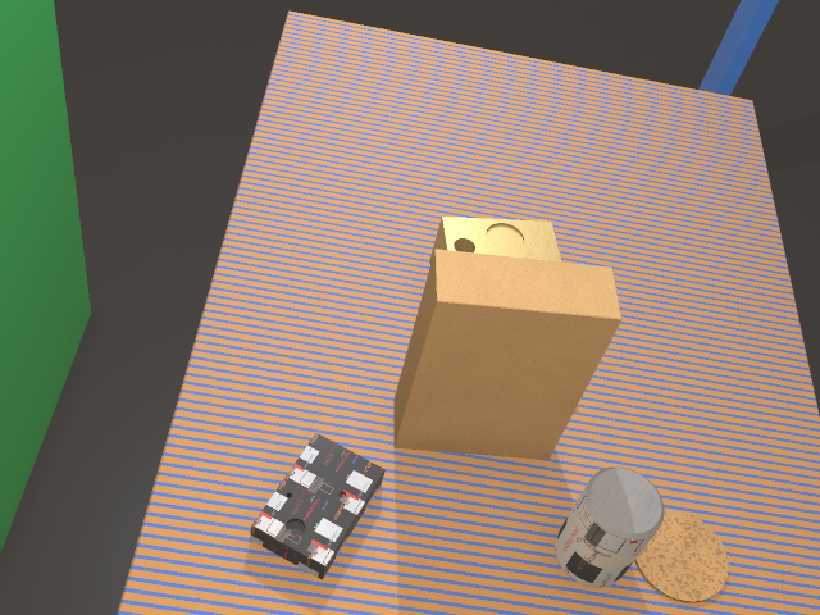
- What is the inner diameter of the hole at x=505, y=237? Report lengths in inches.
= 1.7
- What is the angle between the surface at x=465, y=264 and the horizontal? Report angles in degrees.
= 0
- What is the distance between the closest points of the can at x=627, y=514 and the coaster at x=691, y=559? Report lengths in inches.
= 0.3
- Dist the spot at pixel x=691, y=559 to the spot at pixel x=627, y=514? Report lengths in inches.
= 5.9
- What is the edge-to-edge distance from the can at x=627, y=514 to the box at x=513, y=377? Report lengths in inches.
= 2.8
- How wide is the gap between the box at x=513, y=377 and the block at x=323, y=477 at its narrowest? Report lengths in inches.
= 1.7
